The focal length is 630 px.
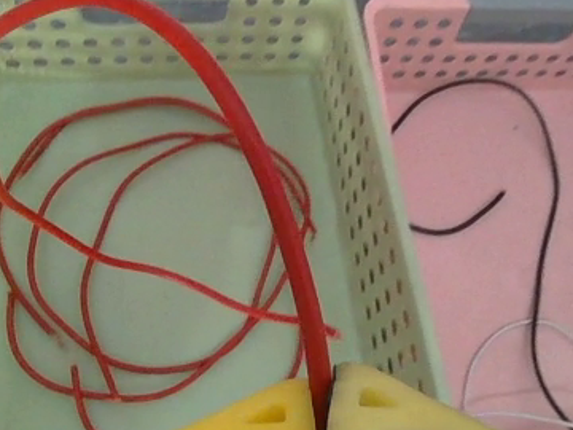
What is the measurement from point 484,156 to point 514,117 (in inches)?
1.65

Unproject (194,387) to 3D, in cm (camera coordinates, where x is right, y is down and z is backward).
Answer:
(-4.5, 8.6, -32.1)

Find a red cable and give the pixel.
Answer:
(241, 131)

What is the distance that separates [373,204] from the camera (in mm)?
310

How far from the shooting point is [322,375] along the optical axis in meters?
0.086

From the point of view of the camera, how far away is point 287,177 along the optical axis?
0.364m

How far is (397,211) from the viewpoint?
285mm

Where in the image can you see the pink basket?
(382, 77)

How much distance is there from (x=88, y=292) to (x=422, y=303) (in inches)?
6.77

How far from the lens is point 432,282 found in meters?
0.362

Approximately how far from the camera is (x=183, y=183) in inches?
14.26

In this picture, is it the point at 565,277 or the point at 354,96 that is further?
the point at 565,277

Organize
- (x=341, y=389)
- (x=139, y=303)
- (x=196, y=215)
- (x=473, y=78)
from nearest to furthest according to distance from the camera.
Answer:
(x=341, y=389)
(x=139, y=303)
(x=196, y=215)
(x=473, y=78)

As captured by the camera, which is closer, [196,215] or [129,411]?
[129,411]

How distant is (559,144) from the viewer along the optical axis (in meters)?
0.412

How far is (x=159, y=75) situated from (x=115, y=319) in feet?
0.484

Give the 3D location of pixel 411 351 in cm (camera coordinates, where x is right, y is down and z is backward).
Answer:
(5.5, 6.0, -27.8)

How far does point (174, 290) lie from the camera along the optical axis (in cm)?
33.8

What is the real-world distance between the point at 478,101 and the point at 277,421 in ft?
1.230
